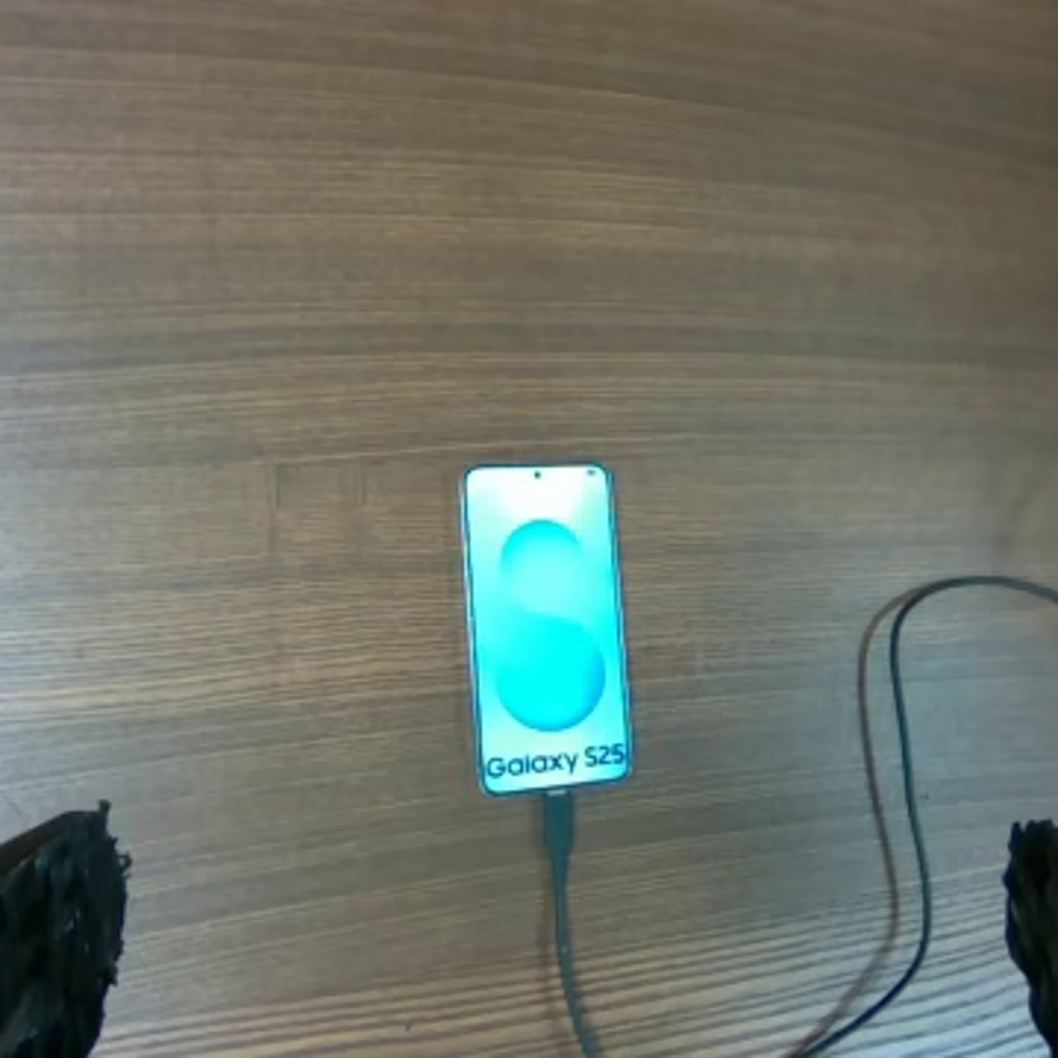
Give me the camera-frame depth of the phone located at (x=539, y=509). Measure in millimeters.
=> Approximately 435 millimeters.
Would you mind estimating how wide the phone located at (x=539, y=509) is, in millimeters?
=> My estimate is 70 millimeters.
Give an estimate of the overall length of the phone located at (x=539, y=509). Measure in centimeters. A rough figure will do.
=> Roughly 14 centimeters at its longest.
